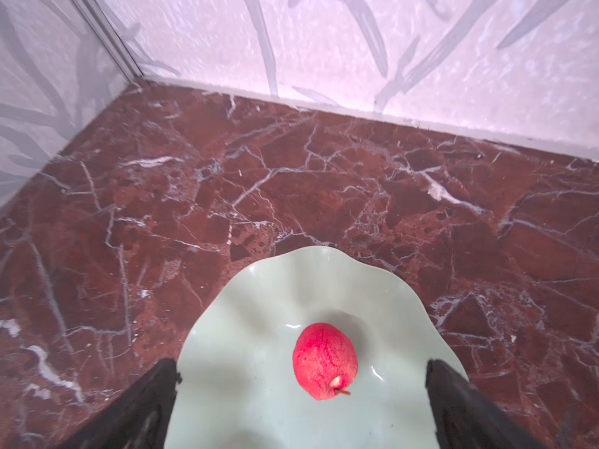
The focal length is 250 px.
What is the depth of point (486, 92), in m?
0.341
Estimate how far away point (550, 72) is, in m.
0.299
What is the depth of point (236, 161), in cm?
40.7
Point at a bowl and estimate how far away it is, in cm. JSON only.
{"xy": [243, 404], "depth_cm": 23.8}
